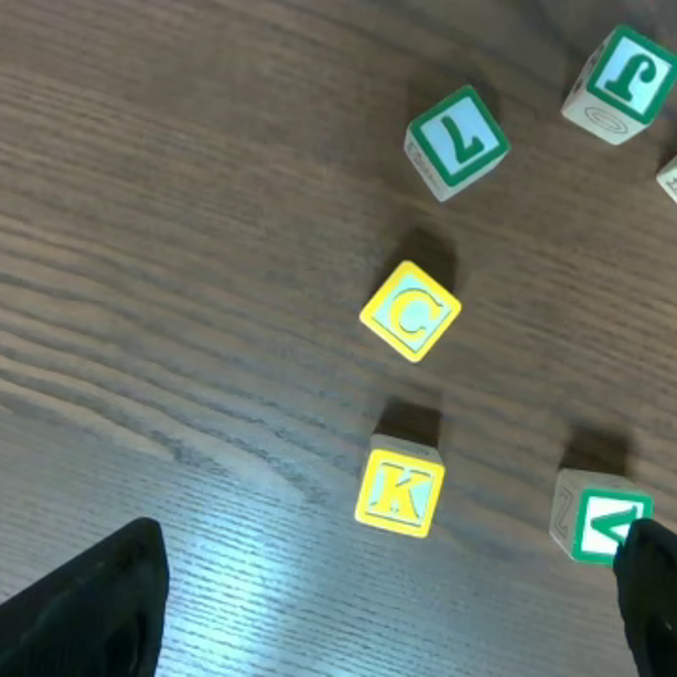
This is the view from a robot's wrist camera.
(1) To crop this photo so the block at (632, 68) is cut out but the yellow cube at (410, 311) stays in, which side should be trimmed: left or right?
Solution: Right.
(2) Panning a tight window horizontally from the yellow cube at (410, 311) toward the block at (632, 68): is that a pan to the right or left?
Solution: Right.
